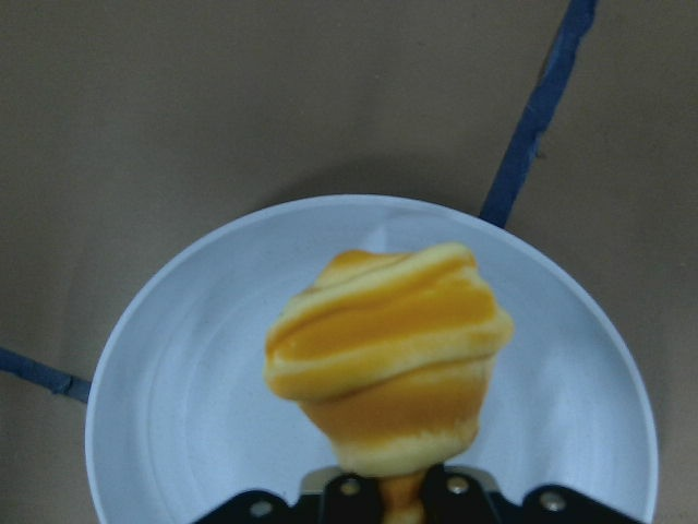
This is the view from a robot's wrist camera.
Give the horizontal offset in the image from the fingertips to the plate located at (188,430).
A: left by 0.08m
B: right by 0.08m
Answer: A
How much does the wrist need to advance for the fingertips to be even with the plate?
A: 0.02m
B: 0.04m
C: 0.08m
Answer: B
